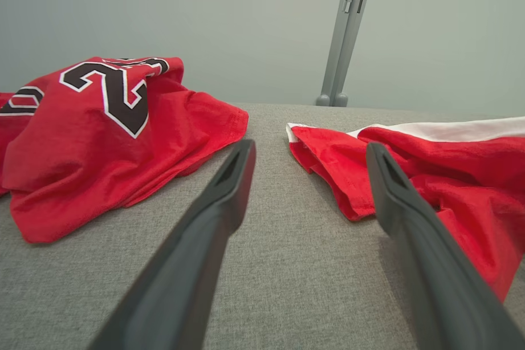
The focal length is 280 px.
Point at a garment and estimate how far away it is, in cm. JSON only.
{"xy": [77, 142], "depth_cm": 18.0}
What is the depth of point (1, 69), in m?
0.51
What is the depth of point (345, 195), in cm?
23.5
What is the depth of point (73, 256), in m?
0.17
